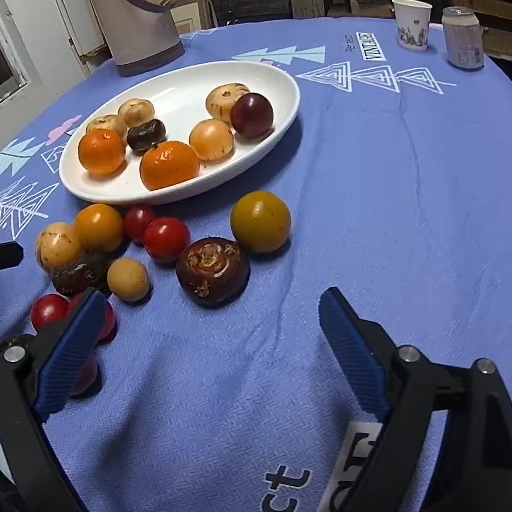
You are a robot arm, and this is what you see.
[request] Along the horizontal axis of the image, is the paper cup left or right of the dark brown fruit @ [211, 269]?
[reply] right
[request] From what you can see, is the dark brown fruit @ [211, 269] too wide to fit between fingers opened to 20mm? (yes/no)
[reply] Yes.
[request] i need to know: does the dark brown fruit @ [211, 269] go farther from the camera or closer to the camera when it's moved to the paper cup?
[reply] farther
[request] Determine whether the paper cup is down or up from the dark brown fruit @ [211, 269] in the image.
[reply] up
